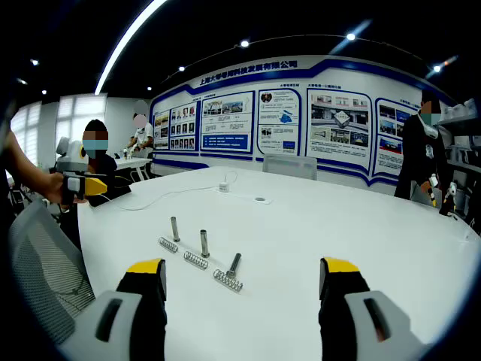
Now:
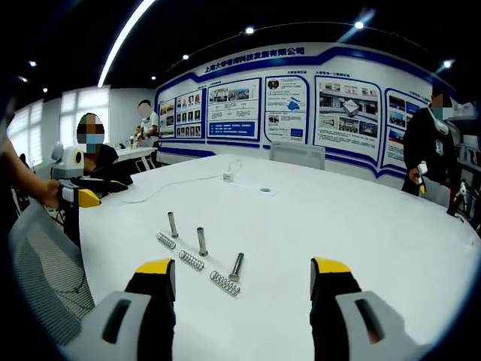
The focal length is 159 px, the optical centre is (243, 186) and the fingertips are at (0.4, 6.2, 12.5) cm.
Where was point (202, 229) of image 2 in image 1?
[205, 231]
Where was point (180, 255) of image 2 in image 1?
[185, 256]
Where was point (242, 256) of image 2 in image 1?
[239, 257]
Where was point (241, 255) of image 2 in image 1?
[238, 255]
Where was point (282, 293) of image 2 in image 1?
[280, 289]
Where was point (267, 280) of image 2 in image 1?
[265, 277]
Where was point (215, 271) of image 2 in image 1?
[218, 270]
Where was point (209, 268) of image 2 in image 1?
[212, 267]
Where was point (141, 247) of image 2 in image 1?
[141, 251]
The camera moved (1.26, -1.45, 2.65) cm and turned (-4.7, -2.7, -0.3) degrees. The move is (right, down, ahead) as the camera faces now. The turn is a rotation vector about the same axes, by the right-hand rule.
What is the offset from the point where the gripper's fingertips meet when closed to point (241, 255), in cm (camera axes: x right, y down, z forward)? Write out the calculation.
Same point in image 1: (238, 255)
Lens distortion: small
Corrected for the turn = (238, 255) rotated by (4.7, 2.7, 0.3) degrees = (245, 240)
Disparity in y = 240 - 255 = -15 px
Pixels from centre = 240 - 186 = 54 px
Depth = (focal length * move down - pixels from centre * move ahead) / disparity = (159 * (-1.45) - 54 * 2.65) / (-15) = (-230.55 - 143.1) / (-15) = -373.65 / (-15) = 24.9 cm
Right of the camera ~ -0.3 cm
Down from the camera ~ 11.6 cm
Offset = (right, down, depth) - fingertips = (-0.3, 11.6, 24.9) - (0.4, 6.2, 12.5) = (-0.7, 5.4, 12.4) cm
Would the fingertips close on that exact spot? no
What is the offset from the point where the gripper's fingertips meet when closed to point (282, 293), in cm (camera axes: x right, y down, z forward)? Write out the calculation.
Same point in image 1: (280, 289)
Lens distortion: too large to triangulate
Estimated depth ~ 19.0 cm
Right of the camera ~ 5.7 cm
Down from the camera ~ 15.8 cm
Offset = (right, down, depth) - fingertips = (5.7, 15.8, 19.0) - (0.4, 6.2, 12.5) = (5.3, 9.6, 6.5) cm
Would the fingertips close on that exact spot? no
